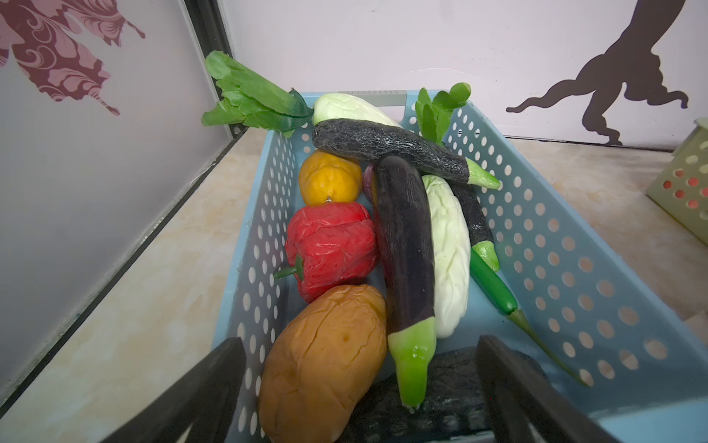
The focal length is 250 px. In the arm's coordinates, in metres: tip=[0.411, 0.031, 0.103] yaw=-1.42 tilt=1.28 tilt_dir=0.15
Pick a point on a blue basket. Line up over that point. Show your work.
Blue basket: at (555, 268)
Spot straight below the gripper: (354, 382)
Error right in the image ≈ 0.138 m
Error up in the image ≈ 0.063 m
Image right, in the arm's axes = (cos(yaw), sin(yaw)) = (cos(-1.42), sin(-1.42)) = (0.150, -0.989)
Image up, in the arm's axes = (-sin(yaw), cos(yaw)) = (0.989, 0.150)
Move = error right × image right + error up × image up = 0.138 × (0.150, -0.989) + 0.063 × (0.989, 0.150) = (0.083, -0.127) m
Goal = tip + move = (0.411, 0.031) + (0.083, -0.127) = (0.494, -0.096) m
Length of the move = √(0.083² + (-0.127)²) = 0.152 m
Lined up before the move (within 0.02 m)? 0.152 ≥ 0.02, so no
